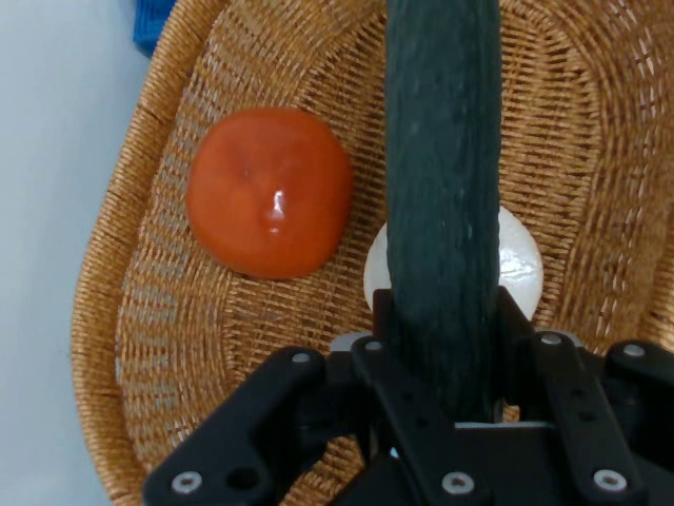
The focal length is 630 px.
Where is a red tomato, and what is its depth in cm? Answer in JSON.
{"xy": [271, 192], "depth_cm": 29.7}
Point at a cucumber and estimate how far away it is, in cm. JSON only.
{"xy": [443, 200], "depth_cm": 15.8}
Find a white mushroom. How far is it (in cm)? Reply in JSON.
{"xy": [521, 264], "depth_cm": 27.9}
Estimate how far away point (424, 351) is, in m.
0.16
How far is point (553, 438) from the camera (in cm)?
11.3
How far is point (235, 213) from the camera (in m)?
0.30
